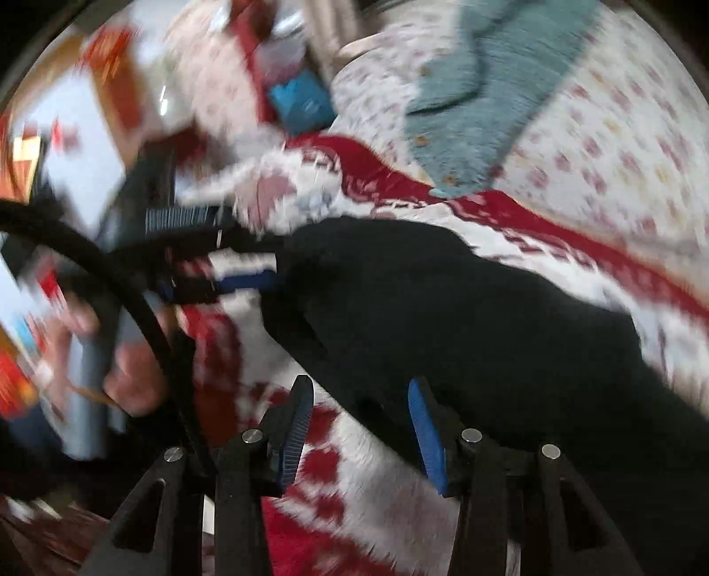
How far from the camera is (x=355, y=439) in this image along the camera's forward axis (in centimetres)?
14.9

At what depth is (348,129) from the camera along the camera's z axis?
0.692 metres

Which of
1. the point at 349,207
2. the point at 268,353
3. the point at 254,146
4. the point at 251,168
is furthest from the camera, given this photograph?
the point at 254,146

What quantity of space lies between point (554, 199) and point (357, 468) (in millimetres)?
435

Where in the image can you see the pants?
(465, 319)

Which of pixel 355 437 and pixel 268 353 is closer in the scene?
pixel 355 437

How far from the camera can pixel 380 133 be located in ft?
1.878

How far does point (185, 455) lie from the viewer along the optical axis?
0.062 meters

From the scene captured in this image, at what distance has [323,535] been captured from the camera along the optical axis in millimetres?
111

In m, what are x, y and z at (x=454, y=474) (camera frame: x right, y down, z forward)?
(0.027, 0.044, 0.062)

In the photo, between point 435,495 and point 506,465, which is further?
point 435,495

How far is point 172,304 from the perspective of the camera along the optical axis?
167 mm

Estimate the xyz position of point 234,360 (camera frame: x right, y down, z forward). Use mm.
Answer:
(-108, 41, 223)

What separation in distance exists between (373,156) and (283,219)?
26.5 centimetres

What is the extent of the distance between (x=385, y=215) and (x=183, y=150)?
1312 millimetres

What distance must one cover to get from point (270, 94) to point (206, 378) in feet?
3.464

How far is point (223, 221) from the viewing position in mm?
143

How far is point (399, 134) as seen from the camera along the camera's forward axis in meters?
0.524
